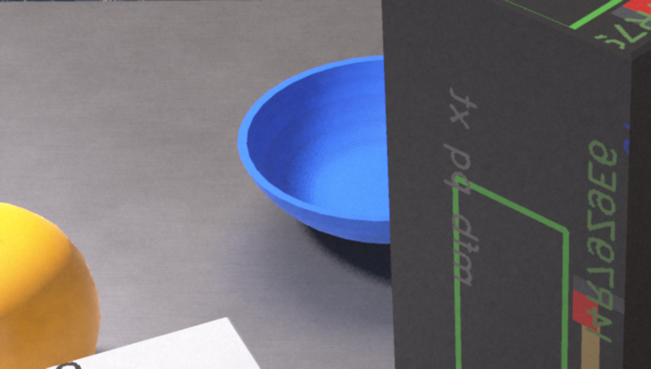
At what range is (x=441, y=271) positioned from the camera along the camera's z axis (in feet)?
1.441

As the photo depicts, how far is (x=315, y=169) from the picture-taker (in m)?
0.844

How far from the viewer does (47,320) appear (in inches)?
27.85

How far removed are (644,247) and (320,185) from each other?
1.431 ft

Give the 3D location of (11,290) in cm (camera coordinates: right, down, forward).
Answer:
(-9.1, 3.1, 70.3)

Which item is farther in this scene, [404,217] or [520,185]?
[404,217]

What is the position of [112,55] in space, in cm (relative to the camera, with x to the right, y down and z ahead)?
(-8.1, -4.9, 92.5)

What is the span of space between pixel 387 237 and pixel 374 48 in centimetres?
14.8

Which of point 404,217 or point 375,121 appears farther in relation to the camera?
point 375,121

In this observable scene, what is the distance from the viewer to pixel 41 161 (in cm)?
86.6

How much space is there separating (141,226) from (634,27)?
1.500 feet

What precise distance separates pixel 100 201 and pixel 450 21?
448 millimetres

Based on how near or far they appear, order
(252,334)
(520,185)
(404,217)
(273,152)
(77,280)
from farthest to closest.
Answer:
(273,152) > (252,334) > (77,280) > (404,217) > (520,185)

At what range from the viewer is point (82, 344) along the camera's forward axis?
721mm

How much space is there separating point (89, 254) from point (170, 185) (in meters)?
0.047

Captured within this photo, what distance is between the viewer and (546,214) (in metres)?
0.412

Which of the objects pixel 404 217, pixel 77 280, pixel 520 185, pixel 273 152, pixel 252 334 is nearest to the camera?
pixel 520 185

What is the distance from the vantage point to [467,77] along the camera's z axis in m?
0.411

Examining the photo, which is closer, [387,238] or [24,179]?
[387,238]

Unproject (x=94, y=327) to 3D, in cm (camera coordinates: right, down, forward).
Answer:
(-6.9, 4.3, 72.8)

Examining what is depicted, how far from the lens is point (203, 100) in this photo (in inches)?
35.24

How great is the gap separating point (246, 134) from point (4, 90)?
126mm

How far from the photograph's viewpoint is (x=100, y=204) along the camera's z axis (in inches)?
33.14
